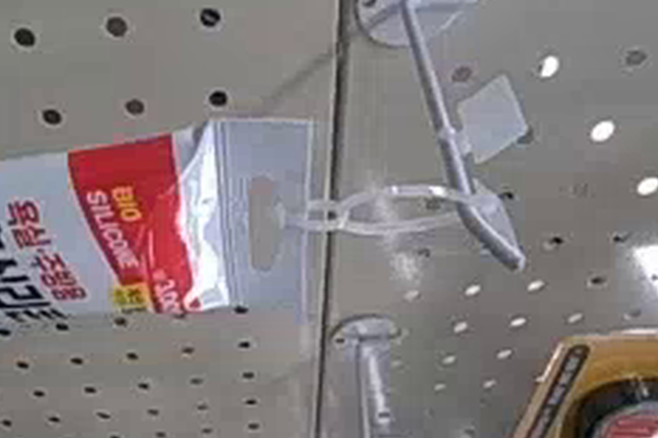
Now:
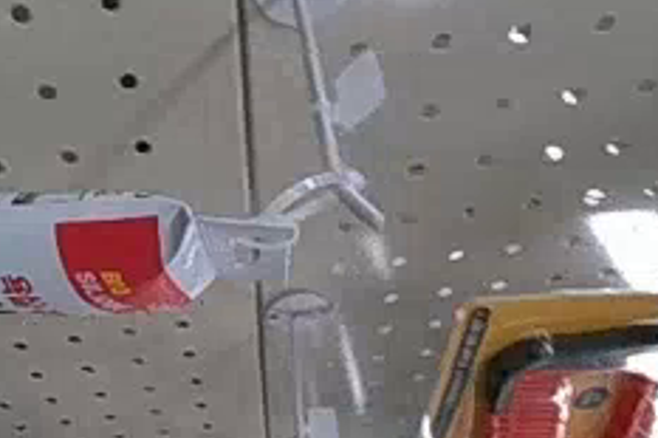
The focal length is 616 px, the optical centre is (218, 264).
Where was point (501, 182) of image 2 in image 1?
[591, 212]
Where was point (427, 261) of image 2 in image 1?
[504, 290]
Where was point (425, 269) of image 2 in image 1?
[499, 299]
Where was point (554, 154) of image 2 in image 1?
[650, 186]
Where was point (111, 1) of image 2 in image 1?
[210, 18]
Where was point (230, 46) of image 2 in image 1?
[326, 65]
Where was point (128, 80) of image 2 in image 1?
[218, 97]
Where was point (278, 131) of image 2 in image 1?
[366, 153]
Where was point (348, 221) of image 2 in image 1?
[427, 247]
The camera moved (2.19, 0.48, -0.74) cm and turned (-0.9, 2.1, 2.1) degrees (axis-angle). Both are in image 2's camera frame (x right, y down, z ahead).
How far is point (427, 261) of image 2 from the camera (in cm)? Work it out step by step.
In image 1: (504, 290)
Lens distortion: small
With the camera's turn undone = (504, 290) rotated by (0.9, -2.1, -2.1) degrees = (477, 270)
Shift in x = 477 - 427 = 50 px
Pixels from centre = 477 - 218 = 259 px
Depth = (focal length * move right - pixels from centre * move ahead) / shift = (616 * 2.19 - 259 * (-0.74)) / 50 = (1349.04 - (-191.66)) / 50 = 1540.7 / 50 = 30.8 cm
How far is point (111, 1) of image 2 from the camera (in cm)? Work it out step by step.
In image 1: (210, 18)
Lens distortion: small
With the camera's turn undone = (210, 18) rotated by (0.9, -2.1, -2.1) degrees = (178, 7)
Shift in x = 178 - 111 = 67 px
Pixels from centre = 178 - 218 = -40 px
Depth = (focal length * move right - pixels from centre * move ahead) / shift = (616 * 2.19 - (-40) * (-0.74)) / 67 = (1349.04 - 29.6) / 67 = 1319.44 / 67 = 19.7 cm
